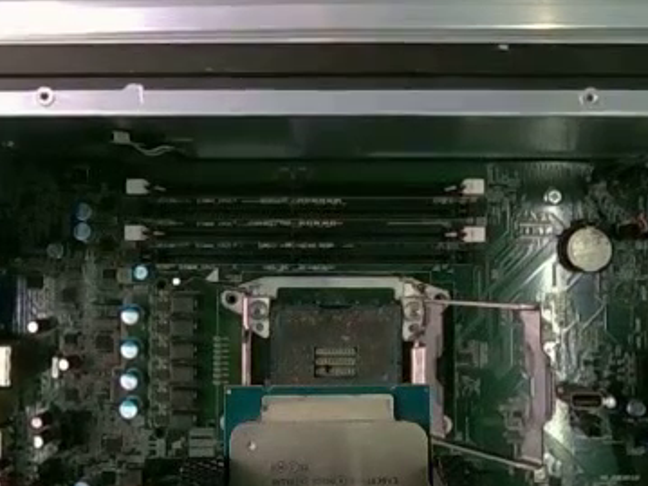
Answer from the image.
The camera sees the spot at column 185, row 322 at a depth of 0.32m.
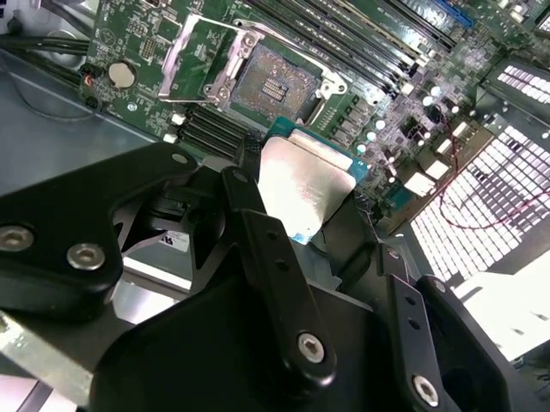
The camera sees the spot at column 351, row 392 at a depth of 0.07m.
